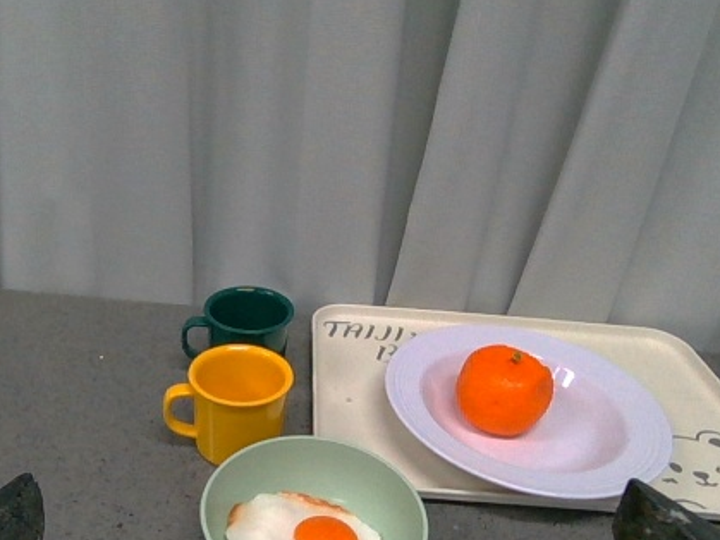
**Calculate the distance from the green bowl @ (327, 468) to the yellow mug @ (239, 382).**
approximately 11.3 cm

**How far should the jaws open to grab the orange @ (504, 386)?**
approximately 7.3 cm

**Who's closer to the camera, the plate @ (602, 434) or the green bowl @ (327, 468)?**
the green bowl

